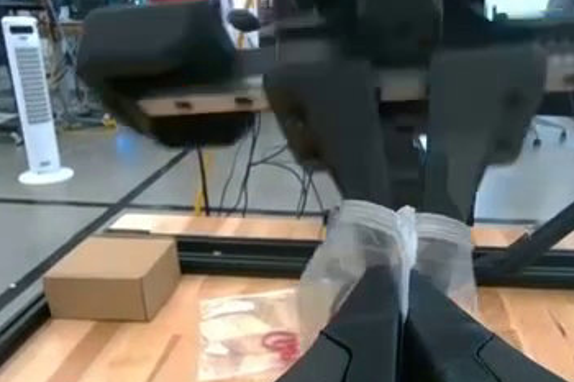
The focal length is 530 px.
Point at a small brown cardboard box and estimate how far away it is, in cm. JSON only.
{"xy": [112, 282], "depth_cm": 54.6}
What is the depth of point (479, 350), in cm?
7.0
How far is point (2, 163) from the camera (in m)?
3.616
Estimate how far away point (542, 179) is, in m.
3.386
